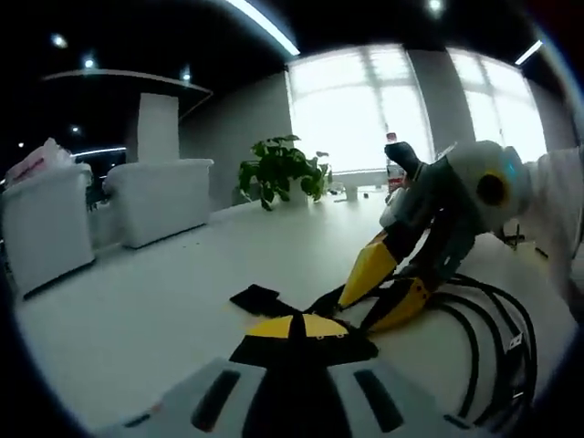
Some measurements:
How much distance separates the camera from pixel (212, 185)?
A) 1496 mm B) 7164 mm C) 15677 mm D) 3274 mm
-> D) 3274 mm
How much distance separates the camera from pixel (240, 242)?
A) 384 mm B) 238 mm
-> A) 384 mm
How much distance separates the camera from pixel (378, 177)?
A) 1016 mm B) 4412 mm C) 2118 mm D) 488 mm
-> C) 2118 mm
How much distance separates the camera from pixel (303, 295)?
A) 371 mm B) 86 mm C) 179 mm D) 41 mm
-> C) 179 mm
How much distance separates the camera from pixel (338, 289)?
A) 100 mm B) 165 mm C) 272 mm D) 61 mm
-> B) 165 mm
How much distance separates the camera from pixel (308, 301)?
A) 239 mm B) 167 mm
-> B) 167 mm
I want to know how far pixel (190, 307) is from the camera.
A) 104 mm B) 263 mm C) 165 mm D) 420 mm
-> C) 165 mm
